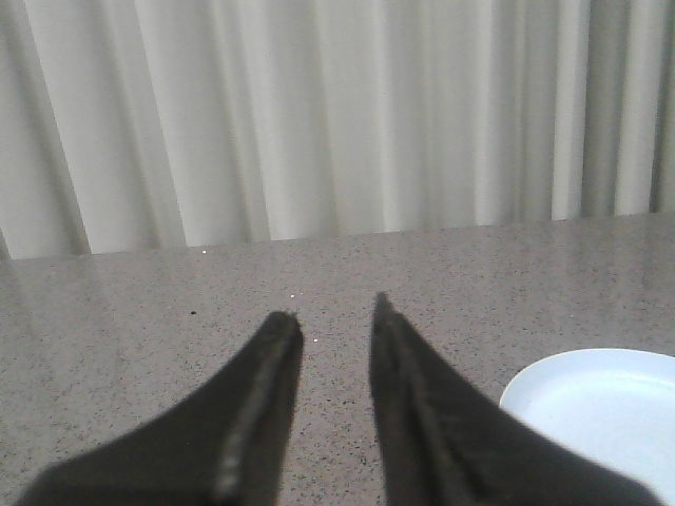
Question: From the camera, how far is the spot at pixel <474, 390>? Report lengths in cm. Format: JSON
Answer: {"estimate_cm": 8.6}

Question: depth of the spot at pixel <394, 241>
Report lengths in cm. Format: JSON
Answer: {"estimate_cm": 73.2}

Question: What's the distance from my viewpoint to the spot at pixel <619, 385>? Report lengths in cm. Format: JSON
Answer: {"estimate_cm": 40.6}

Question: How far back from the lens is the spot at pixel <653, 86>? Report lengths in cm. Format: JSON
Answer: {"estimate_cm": 67.3}

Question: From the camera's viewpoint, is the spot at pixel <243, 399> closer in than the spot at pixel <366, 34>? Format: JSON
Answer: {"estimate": true}

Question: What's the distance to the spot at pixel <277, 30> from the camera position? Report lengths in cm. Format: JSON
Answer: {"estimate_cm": 68.2}

